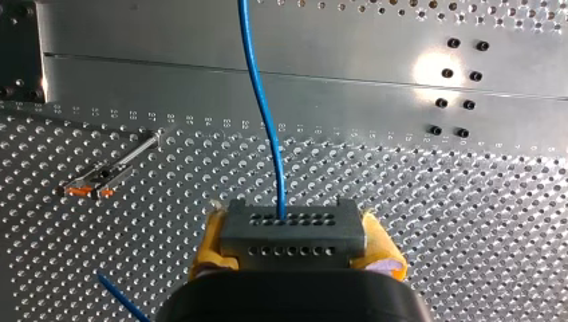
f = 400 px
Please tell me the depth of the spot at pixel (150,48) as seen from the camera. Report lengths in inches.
Roughly 16.2 inches
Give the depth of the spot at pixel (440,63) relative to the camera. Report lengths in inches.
Roughly 16.5 inches
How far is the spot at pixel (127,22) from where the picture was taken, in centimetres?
Roughly 40.5 centimetres
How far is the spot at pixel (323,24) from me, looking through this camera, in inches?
Roughly 16.0 inches
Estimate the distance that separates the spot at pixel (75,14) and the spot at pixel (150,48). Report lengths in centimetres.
Roughly 7.8 centimetres
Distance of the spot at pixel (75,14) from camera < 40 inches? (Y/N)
Y
